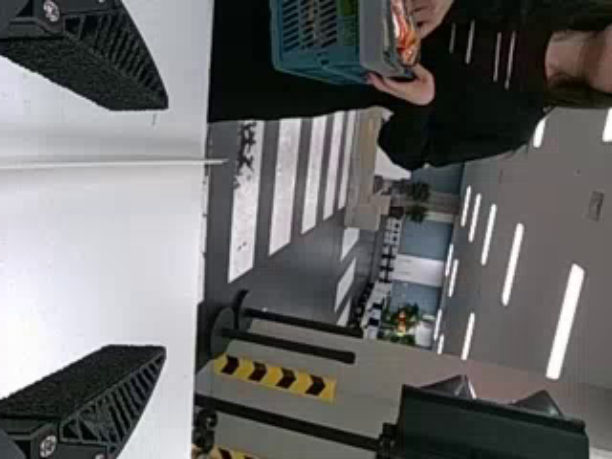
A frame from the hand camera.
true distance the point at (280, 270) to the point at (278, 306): 0.38 meters
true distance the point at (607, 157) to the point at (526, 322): 2.32 meters
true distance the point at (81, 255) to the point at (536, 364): 5.09 meters
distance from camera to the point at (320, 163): 4.65 meters
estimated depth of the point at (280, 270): 3.78 meters
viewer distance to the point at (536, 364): 4.47 meters
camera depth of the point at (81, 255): 0.48 meters
